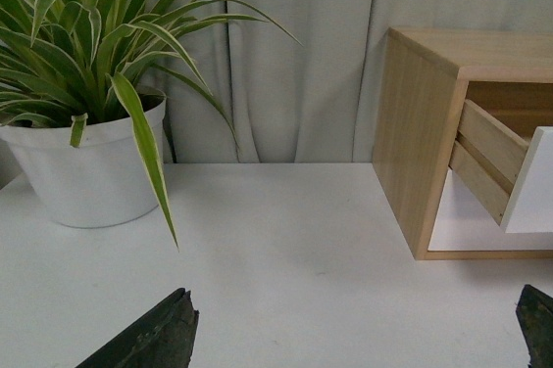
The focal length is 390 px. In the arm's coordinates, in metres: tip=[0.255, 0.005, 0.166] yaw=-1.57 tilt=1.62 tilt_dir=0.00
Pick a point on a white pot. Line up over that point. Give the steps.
White pot: at (92, 171)
Going straight down, the gripper lands: below the picture
Gap right in the picture ≈ -0.247 m
Gap up in the picture ≈ 0.318 m
Picture right, in the arm's axes = (cos(yaw), sin(yaw)) = (cos(-1.57), sin(-1.57)) = (0.001, -1.000)
Picture up, in the arm's axes = (-sin(yaw), cos(yaw)) = (1.000, 0.001)
Move = gap right · picture right + gap up · picture up = -0.247 · (0.001, -1.000) + 0.318 · (1.000, 0.001) = (0.318, 0.247) m
New position = tip + move = (0.255, 0.005) + (0.318, 0.247) = (0.573, 0.252) m
Length of the move = √(0.318² + 0.247²) = 0.403 m
Lined up before the move (within 0.02 m)? 0.403 ≥ 0.02, so no
